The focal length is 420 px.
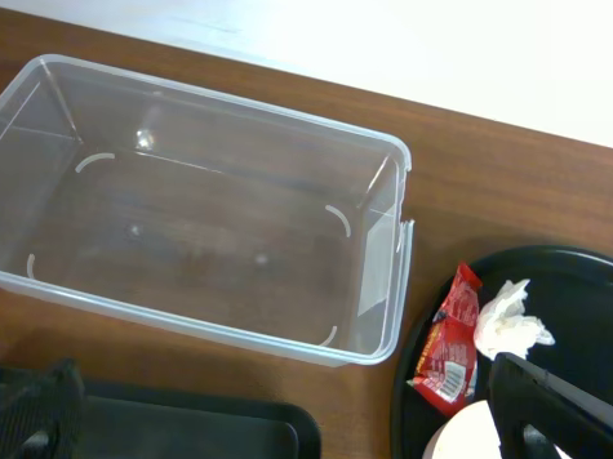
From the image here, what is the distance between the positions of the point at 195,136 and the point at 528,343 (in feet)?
1.126

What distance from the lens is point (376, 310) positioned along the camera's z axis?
1.006 ft

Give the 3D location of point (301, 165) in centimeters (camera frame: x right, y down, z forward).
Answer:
(-0.5, -6.0, 39.8)

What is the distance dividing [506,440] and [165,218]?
348 mm

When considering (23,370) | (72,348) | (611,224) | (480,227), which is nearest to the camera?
(23,370)

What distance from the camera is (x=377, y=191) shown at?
15.22 inches

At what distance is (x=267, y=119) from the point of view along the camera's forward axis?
0.352 m

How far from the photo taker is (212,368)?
33.4cm

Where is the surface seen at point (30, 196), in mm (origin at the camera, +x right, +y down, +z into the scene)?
(-241, -29, 353)

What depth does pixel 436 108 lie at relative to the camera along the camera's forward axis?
0.515 metres

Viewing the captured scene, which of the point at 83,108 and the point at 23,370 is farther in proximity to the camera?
the point at 83,108

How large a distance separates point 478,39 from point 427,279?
252 mm

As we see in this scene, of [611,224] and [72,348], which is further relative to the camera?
[611,224]

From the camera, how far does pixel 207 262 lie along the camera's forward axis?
0.374 m

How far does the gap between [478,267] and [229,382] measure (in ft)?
0.811

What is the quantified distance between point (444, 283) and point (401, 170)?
0.116 m

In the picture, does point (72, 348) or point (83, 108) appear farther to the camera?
point (83, 108)

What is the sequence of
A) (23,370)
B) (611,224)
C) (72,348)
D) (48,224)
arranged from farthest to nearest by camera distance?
(611,224), (48,224), (72,348), (23,370)

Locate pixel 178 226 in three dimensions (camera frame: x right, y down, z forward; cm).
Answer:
(-11.9, -0.3, 38.5)

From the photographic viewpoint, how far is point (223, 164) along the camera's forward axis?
1.358ft

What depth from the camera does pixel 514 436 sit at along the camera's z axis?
88 mm

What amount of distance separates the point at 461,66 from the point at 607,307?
289 mm

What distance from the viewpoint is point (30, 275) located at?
34.2 cm
